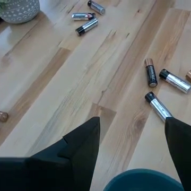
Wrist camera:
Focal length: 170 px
### How far do the arm's fingertips sit from the teal tray located at x=142, y=179 in inches? Number only.
2.2

